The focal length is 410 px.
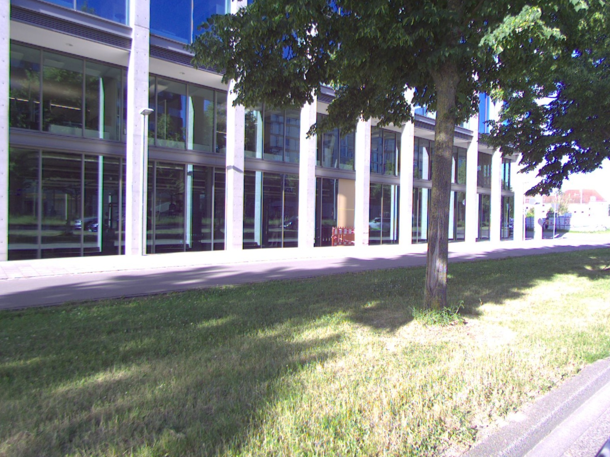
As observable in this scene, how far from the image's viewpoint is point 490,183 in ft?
109

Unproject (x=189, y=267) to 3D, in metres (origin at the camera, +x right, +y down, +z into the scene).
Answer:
(-3.11, 1.01, 11.12)

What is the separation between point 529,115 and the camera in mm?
12671

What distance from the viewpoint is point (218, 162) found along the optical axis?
1730 cm

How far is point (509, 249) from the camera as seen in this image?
21.1 metres

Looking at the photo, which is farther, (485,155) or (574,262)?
(485,155)

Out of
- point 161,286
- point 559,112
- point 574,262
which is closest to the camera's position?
point 161,286

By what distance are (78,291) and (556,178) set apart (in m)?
14.2

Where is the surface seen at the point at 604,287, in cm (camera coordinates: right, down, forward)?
(621, 118, 858)

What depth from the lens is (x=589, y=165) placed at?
14656 millimetres

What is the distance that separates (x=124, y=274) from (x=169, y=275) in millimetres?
1081

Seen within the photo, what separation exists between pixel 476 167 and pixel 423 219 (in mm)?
5290

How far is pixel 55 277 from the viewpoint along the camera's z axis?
9.10 m

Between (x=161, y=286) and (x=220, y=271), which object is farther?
(x=220, y=271)

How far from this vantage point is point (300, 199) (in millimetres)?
18530

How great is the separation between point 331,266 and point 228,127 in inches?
288

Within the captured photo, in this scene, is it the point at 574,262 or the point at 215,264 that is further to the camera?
the point at 574,262

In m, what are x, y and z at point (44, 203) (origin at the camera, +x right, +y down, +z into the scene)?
(-8.56, -0.81, 13.55)

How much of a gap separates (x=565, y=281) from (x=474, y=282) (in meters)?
2.20

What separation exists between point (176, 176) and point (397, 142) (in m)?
24.0

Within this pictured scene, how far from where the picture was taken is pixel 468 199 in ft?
92.6

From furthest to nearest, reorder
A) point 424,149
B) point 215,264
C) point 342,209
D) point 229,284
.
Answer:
point 424,149
point 342,209
point 215,264
point 229,284

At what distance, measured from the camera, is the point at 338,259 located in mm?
13894
